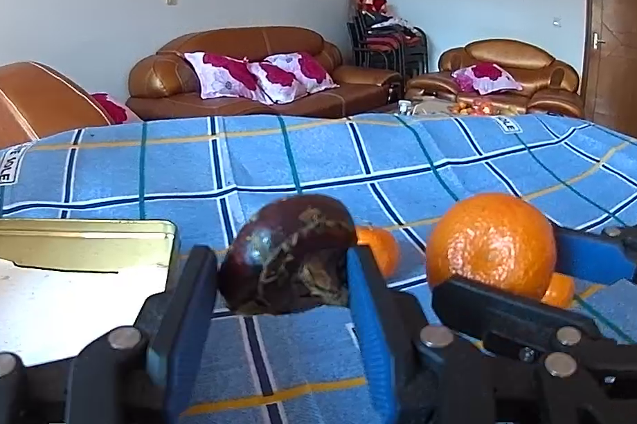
If the photo is rotated 180 degrees, on which side of the dark brown fruit near column 286, row 259 does the orange near column 498, row 240 appear, left or right? left
Were the wrist camera rolled upside down about its lens axis, would the dark brown fruit near column 286, row 259 show up to the left or right of the orange near column 498, row 240? right
Moving the gold tin tray near column 64, row 243 away from the photo's centre by pulling: which side is the puller on, left or right? left
